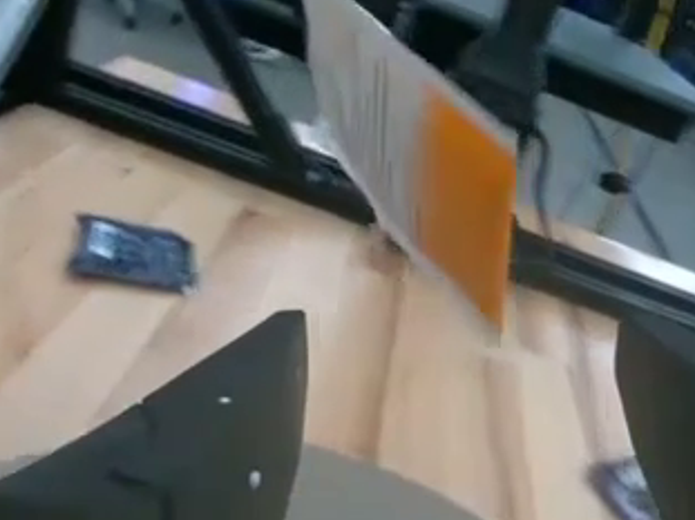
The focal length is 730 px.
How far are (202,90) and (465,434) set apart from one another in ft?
1.523

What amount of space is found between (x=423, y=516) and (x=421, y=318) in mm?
180

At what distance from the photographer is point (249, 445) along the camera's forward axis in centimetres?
7.8

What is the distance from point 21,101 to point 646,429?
613mm

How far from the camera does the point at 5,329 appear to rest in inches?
15.29

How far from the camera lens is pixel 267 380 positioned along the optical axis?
0.083 m

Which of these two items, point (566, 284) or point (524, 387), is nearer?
point (524, 387)

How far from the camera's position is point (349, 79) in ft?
0.494

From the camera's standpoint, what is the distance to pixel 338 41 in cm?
15.2

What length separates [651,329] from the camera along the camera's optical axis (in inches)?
3.77

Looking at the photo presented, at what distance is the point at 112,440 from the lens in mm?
68

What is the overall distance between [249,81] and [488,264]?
0.489m

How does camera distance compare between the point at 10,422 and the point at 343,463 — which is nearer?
the point at 10,422

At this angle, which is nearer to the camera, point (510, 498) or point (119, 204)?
point (510, 498)

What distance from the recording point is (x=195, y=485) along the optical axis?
6.4 centimetres

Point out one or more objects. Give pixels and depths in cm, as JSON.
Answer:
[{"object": "sachet", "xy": [421, 172], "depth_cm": 13.6}]

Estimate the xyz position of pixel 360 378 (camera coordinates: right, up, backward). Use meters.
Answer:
(0.009, -0.072, -0.448)

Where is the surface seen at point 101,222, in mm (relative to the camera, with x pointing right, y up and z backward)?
(-157, 25, -480)
